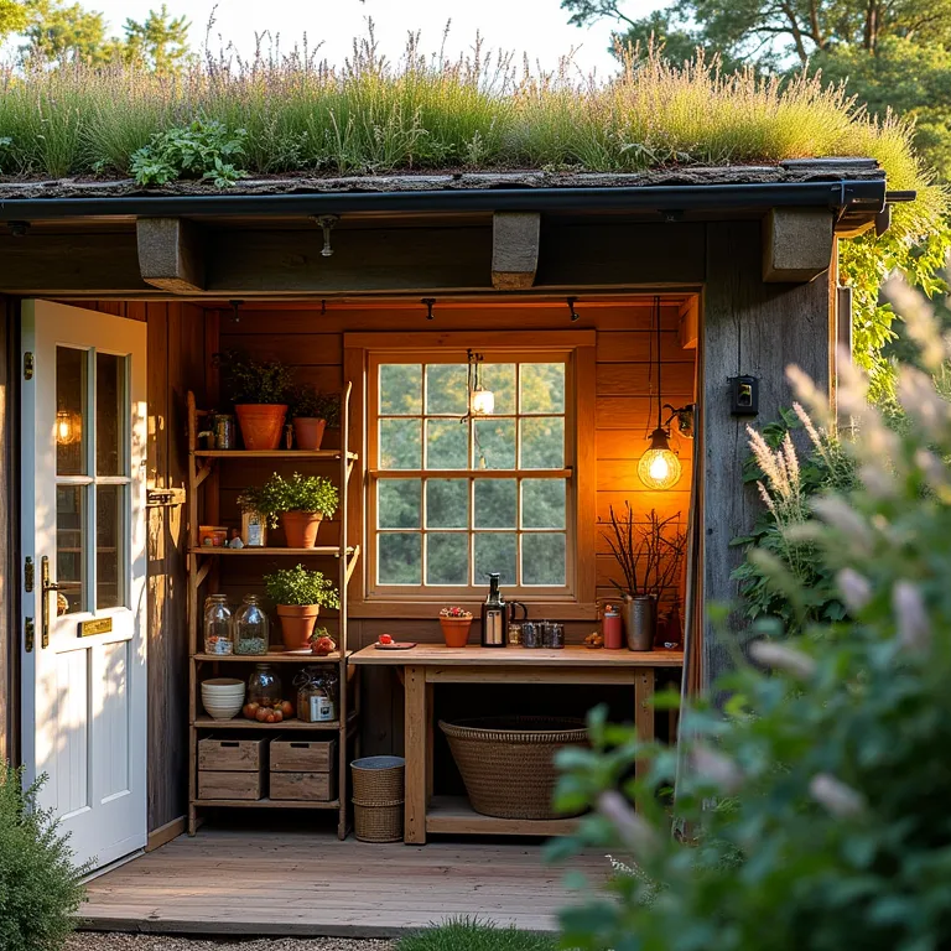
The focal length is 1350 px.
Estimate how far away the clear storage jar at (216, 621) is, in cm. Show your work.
Edge pixels: (217, 593), (218, 656)
Real size ≈ 31.8 cm
Size in pixels = √((218 − 217)² + (656 − 593)²) = 63 px
Distance = focal length × real size ÷ size in pixels = 1350 × 31.8 ÷ 63 = 681.4 cm
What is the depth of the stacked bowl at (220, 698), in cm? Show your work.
Edge pixels: (201, 698), (244, 698)
Real size ≈ 21.9 cm
Size in pixels = 244 − 201 = 43 px
Distance = focal length × real size ÷ size in pixels = 1350 × 21.9 ÷ 43 = 687.6 cm
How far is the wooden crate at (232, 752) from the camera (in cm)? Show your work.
Edge pixels: (197, 753), (266, 756)
Real size ≈ 34.4 cm
Size in pixels = √((266 − 197)² + (756 − 753)²) = 69 px
Distance = focal length × real size ÷ size in pixels = 1350 × 34.4 ÷ 69 = 673.0 cm
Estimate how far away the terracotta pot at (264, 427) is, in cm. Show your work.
Edge pixels: (234, 411), (287, 411)
Real size ≈ 27.0 cm
Size in pixels = 287 − 234 = 53 px
Distance = focal length × real size ÷ size in pixels = 1350 × 27.0 ÷ 53 = 687.7 cm
